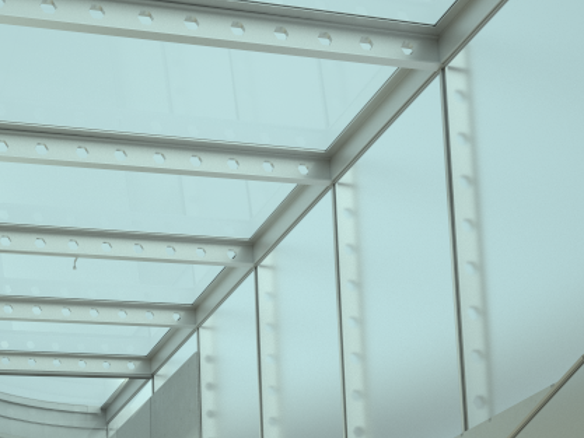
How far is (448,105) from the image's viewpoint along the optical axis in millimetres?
8522

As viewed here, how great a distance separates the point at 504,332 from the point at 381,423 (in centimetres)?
161

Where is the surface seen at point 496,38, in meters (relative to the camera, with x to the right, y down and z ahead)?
(1.23, -1.03, 8.09)

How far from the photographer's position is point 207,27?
26.5 ft

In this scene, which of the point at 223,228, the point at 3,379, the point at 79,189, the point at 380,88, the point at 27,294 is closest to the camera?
the point at 380,88

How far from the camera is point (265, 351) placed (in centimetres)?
1100

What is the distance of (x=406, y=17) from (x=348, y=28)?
1.25 feet

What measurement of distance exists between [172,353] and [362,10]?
6.17 m

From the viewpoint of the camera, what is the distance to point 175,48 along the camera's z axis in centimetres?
851

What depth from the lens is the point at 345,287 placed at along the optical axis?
9593 millimetres

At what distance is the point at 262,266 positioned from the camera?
447 inches

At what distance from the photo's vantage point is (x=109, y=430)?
1384 cm

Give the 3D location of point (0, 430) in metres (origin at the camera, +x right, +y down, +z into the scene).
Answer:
(-3.30, 2.29, 13.33)

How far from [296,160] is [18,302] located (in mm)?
3758

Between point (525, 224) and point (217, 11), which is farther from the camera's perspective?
point (217, 11)

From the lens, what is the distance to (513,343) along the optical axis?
7.27m

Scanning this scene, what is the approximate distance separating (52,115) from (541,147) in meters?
3.58

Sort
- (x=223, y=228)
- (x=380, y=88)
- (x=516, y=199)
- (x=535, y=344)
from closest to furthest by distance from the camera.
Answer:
(x=535, y=344) < (x=516, y=199) < (x=380, y=88) < (x=223, y=228)

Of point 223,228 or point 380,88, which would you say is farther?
point 223,228

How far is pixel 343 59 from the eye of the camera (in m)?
8.45

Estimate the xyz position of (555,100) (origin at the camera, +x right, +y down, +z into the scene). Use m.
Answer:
(1.47, -0.61, 7.35)

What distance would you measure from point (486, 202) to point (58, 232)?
4446 mm

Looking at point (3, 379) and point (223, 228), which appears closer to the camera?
point (223, 228)
